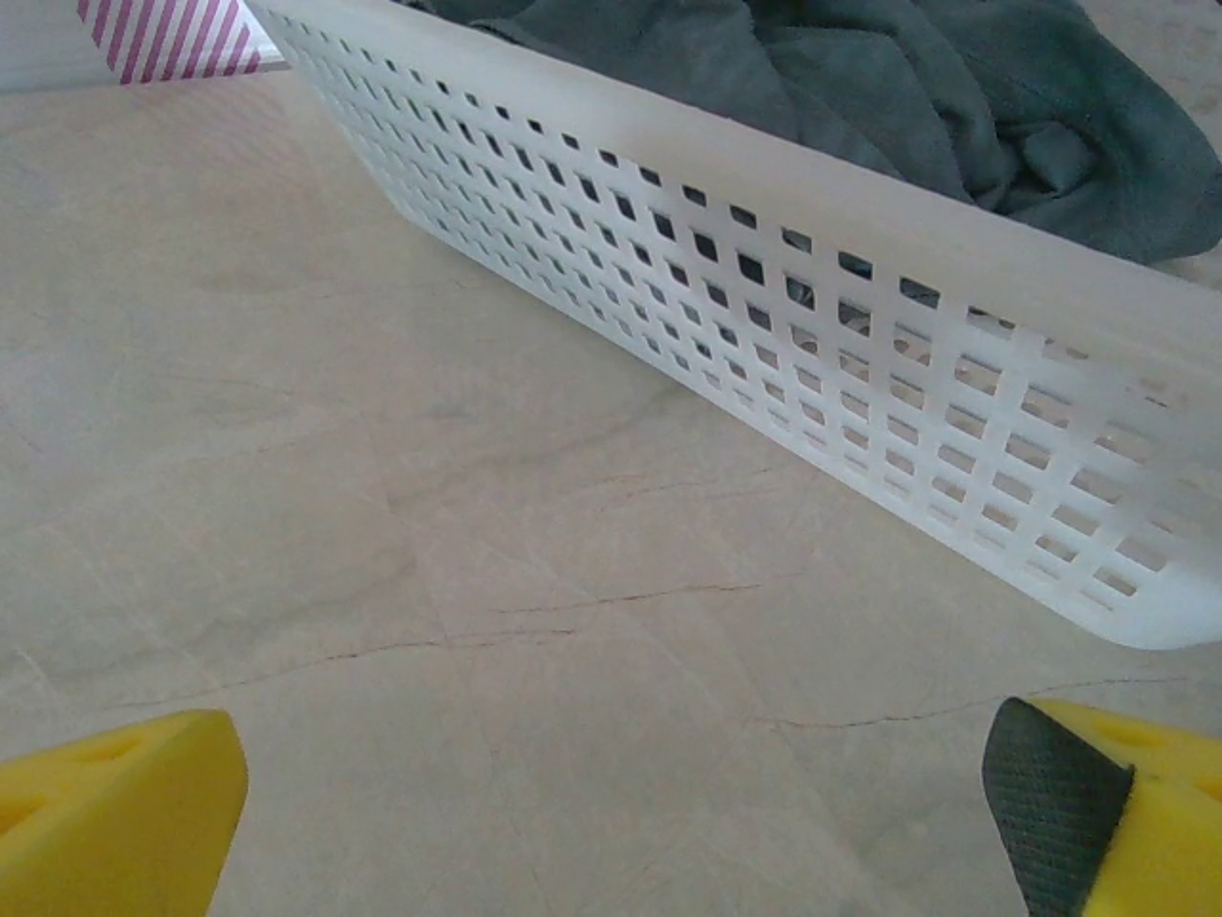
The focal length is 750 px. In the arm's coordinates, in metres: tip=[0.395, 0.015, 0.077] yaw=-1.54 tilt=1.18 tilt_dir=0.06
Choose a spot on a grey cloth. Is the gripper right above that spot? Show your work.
Grey cloth: at (990, 104)
Where the gripper would land: (643, 872)
Offset right in the image ≈ 0.121 m
Offset up in the image ≈ 0.208 m
Image right, in the arm's axes = (cos(yaw), sin(yaw)) = (cos(-1.54), sin(-1.54)) = (0.031, -1.000)
Image up, in the arm's axes = (-sin(yaw), cos(yaw)) = (1.000, 0.031)
Move = offset right × image right + offset up × image up = 0.121 × (0.031, -1.000) + 0.208 × (1.000, 0.031) = (0.212, -0.115) m
Target = tip + move = (0.395, 0.015) + (0.212, -0.115) = (0.607, -0.100) m
Distance to move = √(0.212² + (-0.115)²) = 0.241 m
Lined up (within 0.02 m)? 0.241 ≥ 0.02, so no
